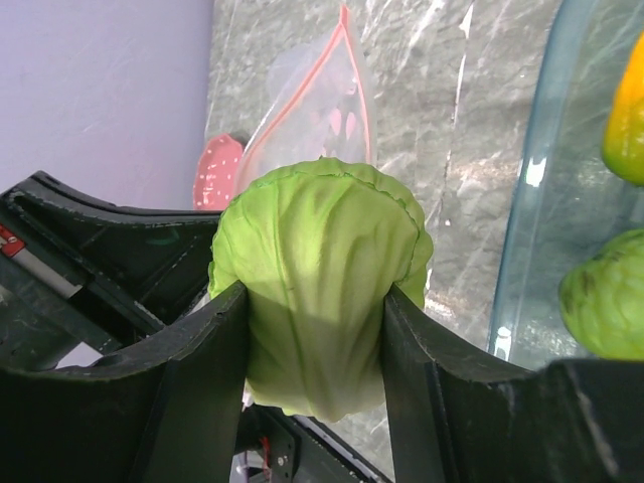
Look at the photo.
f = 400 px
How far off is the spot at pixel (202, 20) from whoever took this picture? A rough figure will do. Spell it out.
seven hundred one millimetres
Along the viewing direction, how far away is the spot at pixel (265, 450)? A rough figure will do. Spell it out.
five hundred thirty-three millimetres
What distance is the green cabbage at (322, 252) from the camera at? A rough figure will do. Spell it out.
one hundred twenty-three millimetres
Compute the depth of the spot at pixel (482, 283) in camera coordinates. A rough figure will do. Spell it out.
three hundred seven millimetres
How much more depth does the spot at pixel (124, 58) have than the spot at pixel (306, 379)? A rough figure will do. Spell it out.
five hundred eight millimetres
